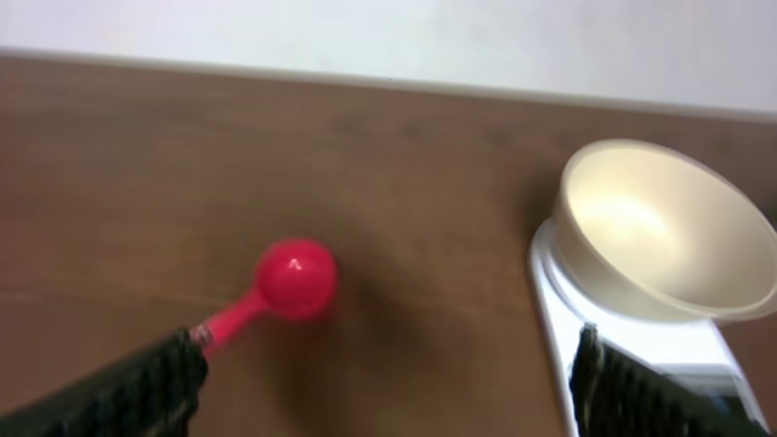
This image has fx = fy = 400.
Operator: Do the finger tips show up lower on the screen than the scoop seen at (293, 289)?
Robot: yes
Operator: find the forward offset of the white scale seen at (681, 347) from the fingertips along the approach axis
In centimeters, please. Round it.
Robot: 17 cm
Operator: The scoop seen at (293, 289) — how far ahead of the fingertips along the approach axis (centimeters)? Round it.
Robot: 19 cm
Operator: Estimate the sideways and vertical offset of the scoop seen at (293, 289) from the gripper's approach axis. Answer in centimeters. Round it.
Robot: left 8 cm, down 12 cm
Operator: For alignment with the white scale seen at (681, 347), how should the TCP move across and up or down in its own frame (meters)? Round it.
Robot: right 0.24 m, down 0.17 m
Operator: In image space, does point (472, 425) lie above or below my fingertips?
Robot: below
